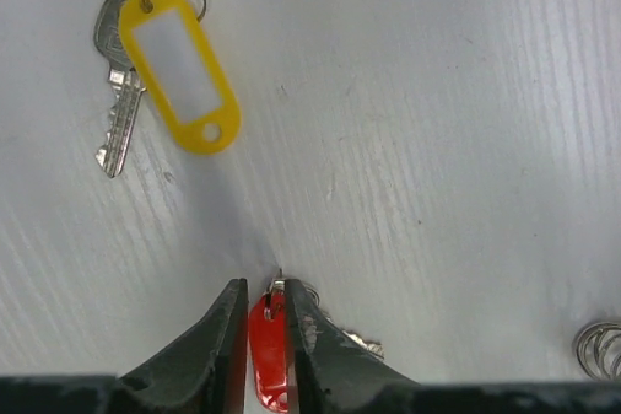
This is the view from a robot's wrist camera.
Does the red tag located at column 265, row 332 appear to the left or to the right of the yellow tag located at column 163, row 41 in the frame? right
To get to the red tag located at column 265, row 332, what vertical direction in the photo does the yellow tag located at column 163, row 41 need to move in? down
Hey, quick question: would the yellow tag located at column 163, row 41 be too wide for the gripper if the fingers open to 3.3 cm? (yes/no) No.
